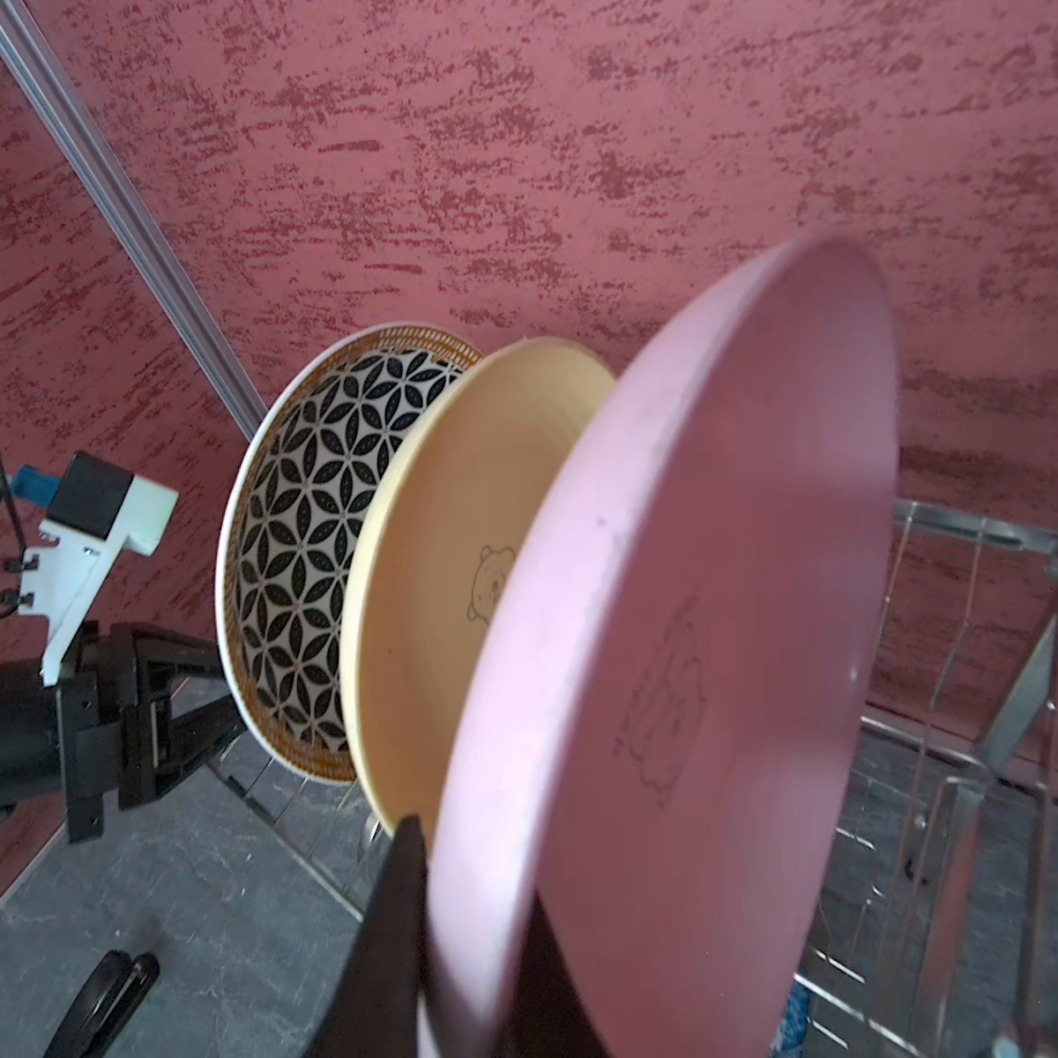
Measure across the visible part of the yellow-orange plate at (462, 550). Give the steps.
True size ≈ 15.3 cm
Edges: (358, 782), (534, 338)
Apparent size = √((534 − 358)² + (782 − 338)²) = 478 px
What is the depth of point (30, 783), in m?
0.25
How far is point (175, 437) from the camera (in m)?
0.77
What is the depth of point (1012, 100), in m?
0.23
